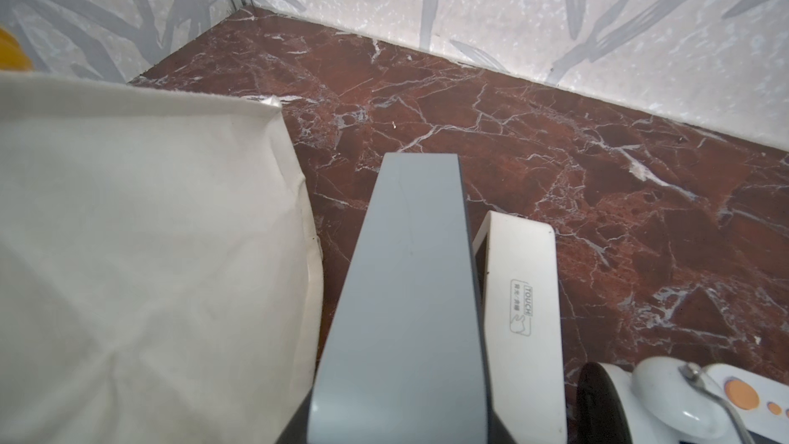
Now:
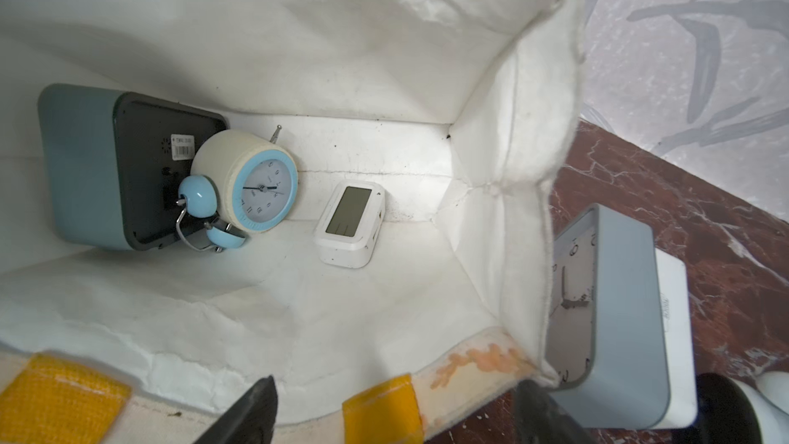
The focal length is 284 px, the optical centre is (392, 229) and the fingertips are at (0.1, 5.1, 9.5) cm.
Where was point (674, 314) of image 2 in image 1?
[540, 306]
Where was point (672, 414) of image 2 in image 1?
out of view
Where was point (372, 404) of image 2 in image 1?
out of view
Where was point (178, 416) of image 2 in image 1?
out of view
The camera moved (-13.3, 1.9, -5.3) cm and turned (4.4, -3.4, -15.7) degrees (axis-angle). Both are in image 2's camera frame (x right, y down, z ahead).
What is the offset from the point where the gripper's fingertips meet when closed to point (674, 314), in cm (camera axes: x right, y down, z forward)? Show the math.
In image 1: (540, 306)
Lens distortion: small
With the camera's turn undone = (540, 306) rotated by (-4.4, 3.4, 15.7) degrees = (535, 375)
Parallax in x = 535 − 674 = -139 px
Pixels from centre = 535 − 392 = 143 px
Depth = (focal length × move right − pixels from centre × move ahead) / parallax = (284 × (-13.3) − 143 × (-5.3)) / (-139) = (-3777.2 − (-757.9)) / (-139) = -3019.3 / (-139) = 21.7 cm
Right of the camera ≈ 21.6 cm
Down from the camera ≈ 6.1 cm
Offset = (right, down, depth) − fingertips = (21.6, 6.1, 21.7) − (0.1, 5.1, 9.5) = (21.5, 1.0, 12.2) cm
Between the fingers? no
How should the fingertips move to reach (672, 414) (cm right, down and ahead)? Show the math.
In image 1: out of view, so can't triangulate
Depth ≈ 18.3 cm
Right of the camera ≈ 18.1 cm
Down from the camera ≈ 11.1 cm
Offset = (right, down, depth) − fingertips = (18.1, 11.1, 18.3) − (0.1, 5.1, 9.5) = (18.0, 6.0, 8.8) cm
Between the fingers? no
